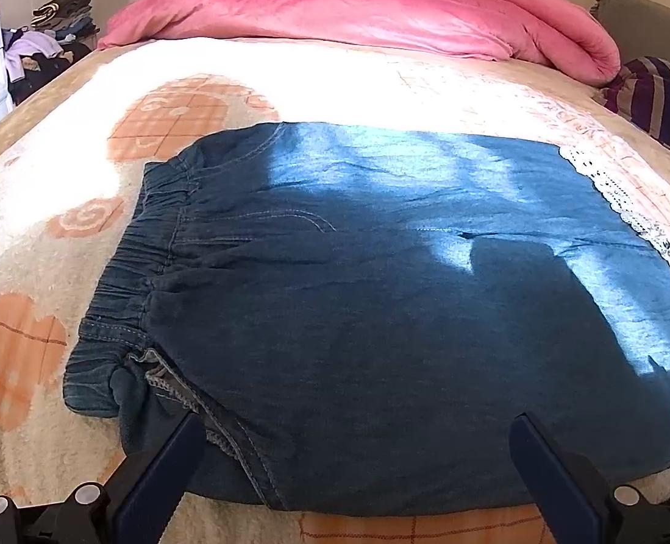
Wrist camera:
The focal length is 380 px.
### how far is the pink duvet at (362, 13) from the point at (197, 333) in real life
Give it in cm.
83.1 centimetres

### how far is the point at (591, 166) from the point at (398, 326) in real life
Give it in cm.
41.8 centimetres

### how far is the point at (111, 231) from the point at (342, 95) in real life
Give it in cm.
33.4 centimetres

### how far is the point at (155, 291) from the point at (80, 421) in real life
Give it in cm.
8.0 centimetres

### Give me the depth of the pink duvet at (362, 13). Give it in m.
0.704 metres

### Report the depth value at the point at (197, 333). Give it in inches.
6.4 inches

